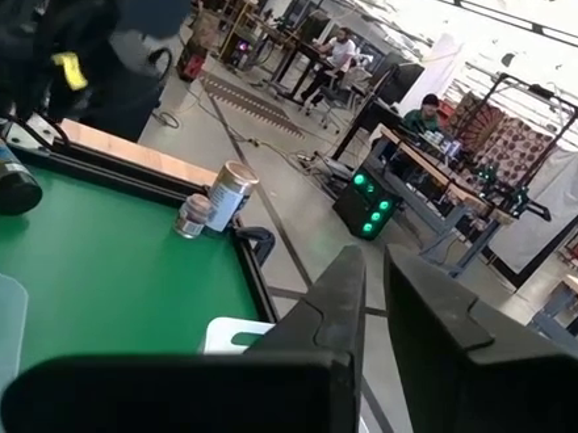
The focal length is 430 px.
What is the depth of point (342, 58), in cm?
523.7
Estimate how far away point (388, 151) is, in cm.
386.8
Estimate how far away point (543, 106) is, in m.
3.56
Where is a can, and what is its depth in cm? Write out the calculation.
Position in the image: (229, 194)
Opposite edges: (210, 227), (245, 165)
Apparent span = sqrt((245 - 210)**2 + (227 - 165)**2) = 71 px
Real span ~ 11.0 cm
Depth = focal length * real span / apparent span = 430 * 11.0 / 71 = 66.6 cm
